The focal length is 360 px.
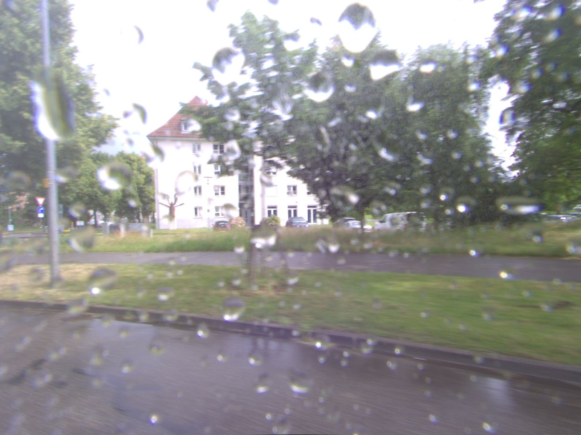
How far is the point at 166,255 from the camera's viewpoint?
14348 millimetres

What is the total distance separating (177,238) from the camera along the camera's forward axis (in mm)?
18353

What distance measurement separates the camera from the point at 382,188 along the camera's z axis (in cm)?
1430

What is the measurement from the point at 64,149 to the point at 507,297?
457 inches

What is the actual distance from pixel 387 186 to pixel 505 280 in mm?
8033

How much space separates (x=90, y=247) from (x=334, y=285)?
1472 centimetres

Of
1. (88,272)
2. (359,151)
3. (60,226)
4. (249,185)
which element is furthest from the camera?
(249,185)

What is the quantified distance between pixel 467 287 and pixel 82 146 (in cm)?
1053

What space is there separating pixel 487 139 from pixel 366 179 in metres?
8.27

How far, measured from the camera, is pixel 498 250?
1140 centimetres

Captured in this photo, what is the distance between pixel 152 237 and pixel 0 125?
11083 mm

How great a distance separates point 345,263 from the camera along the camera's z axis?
10.9 m

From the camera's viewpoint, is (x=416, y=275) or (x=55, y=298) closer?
(x=55, y=298)

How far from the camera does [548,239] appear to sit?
11.8 meters

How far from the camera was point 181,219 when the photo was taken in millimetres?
47155

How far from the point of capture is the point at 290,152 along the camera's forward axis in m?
7.02

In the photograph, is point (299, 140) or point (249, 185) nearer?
point (299, 140)

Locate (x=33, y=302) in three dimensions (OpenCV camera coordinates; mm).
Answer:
(-4802, 1524, 6653)

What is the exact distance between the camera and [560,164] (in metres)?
18.9

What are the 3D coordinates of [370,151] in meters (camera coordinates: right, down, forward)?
(3.08, -2.44, 13.66)

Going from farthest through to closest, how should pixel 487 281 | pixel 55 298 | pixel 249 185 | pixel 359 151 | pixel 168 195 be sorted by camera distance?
pixel 249 185
pixel 168 195
pixel 359 151
pixel 487 281
pixel 55 298

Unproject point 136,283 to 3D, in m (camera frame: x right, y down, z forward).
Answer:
(-3.57, 1.46, 8.24)

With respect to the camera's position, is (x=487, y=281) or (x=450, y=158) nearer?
(x=487, y=281)
